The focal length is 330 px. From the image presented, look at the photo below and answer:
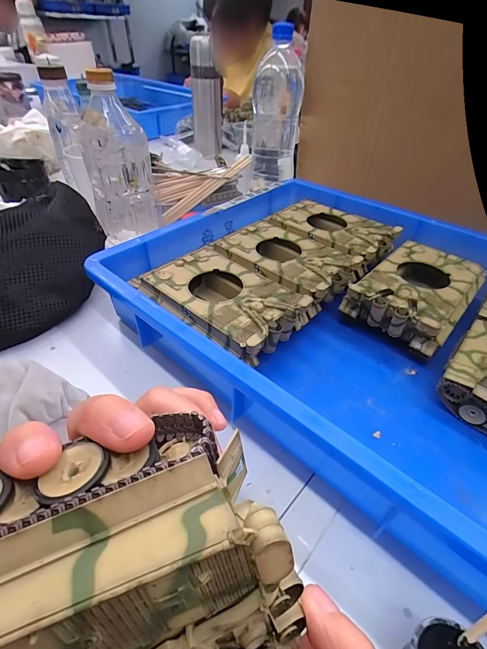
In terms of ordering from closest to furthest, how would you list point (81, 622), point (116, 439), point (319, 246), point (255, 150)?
point (81, 622)
point (116, 439)
point (319, 246)
point (255, 150)

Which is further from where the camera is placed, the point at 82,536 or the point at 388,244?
the point at 388,244

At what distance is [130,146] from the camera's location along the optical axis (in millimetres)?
425

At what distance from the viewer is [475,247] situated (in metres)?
0.41

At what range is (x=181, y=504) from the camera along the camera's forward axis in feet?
0.31

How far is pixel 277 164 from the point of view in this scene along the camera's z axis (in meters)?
0.56

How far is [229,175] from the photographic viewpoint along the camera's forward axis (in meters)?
0.57

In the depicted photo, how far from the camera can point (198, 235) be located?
1.381 feet

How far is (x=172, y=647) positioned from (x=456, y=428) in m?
0.28

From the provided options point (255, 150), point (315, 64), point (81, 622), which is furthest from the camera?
point (255, 150)

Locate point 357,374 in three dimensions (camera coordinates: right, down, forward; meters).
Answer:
(0.110, 0.048, 0.324)

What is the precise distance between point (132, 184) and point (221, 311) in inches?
9.52

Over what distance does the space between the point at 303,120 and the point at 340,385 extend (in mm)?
463

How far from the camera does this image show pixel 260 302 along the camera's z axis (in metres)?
0.31

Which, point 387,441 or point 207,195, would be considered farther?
point 207,195

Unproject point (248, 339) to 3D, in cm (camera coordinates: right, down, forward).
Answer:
(0.4, 1.2, 27.3)

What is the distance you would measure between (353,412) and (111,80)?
0.44m

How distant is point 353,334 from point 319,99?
40.7 cm

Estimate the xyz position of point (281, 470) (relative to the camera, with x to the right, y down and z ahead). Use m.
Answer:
(0.029, 0.113, 0.258)

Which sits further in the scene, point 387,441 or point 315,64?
point 315,64

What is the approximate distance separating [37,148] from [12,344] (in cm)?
57.6

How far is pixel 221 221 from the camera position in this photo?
439mm

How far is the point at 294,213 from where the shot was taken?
0.47 metres
